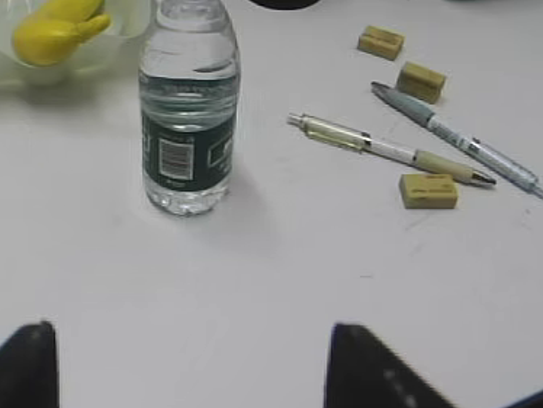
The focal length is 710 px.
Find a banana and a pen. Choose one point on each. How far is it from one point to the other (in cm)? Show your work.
Banana: pixel (44, 41), depth ≈ 47.5 cm
Pen: pixel (321, 129), depth ≈ 51.3 cm
Offset across the image ≈ 20.0 cm
Depth offset = 51.3 - 47.5 = 3.8 cm
Straight-line distance = sqrt(offset across the image^2 + depth offset^2) = sqrt(20.0^2 + 3.8^2) = 20.4 cm
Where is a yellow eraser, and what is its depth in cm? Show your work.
Pixel: (421, 190)
Edge pixels: (401, 191), (456, 191)
Size in pixels = 456 - 401 = 55 px
True size ≈ 3.5 cm
Distance from the camera = focal length * true size / size in pixels = 710 * 3.5 / 55 = 45.2 cm
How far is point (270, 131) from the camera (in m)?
0.521
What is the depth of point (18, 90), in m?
0.550
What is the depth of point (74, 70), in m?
0.544
